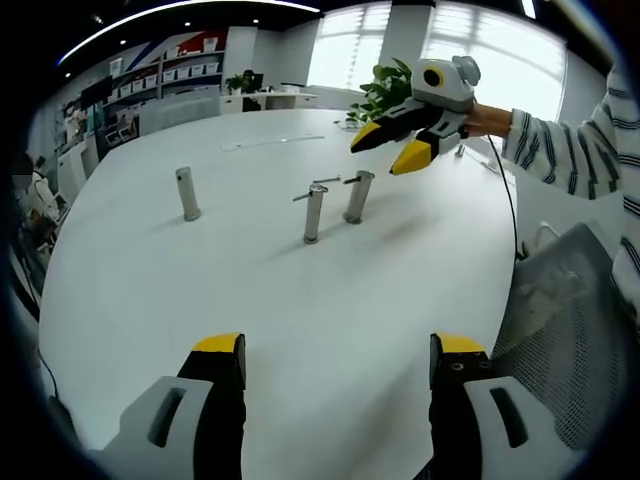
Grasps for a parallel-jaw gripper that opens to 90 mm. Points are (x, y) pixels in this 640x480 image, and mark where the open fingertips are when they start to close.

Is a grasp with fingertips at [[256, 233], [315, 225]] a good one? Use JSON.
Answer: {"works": false, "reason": "slips"}

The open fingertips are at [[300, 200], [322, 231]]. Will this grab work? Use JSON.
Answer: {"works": true}

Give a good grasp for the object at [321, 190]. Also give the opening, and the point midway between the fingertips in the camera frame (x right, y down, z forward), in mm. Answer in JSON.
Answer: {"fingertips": [[299, 209], [322, 222]], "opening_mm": 30, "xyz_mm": [-23, -28, 205]}

